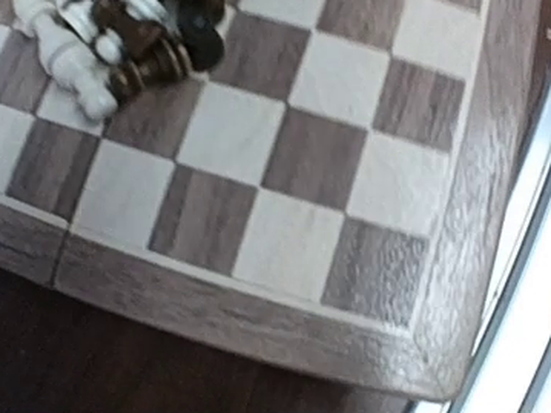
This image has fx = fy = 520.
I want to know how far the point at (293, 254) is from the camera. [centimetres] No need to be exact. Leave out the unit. 17
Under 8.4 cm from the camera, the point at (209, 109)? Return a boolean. false
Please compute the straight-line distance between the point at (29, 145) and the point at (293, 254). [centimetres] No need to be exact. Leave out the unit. 10
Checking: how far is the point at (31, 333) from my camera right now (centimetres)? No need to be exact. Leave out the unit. 19
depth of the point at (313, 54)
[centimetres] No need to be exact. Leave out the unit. 18
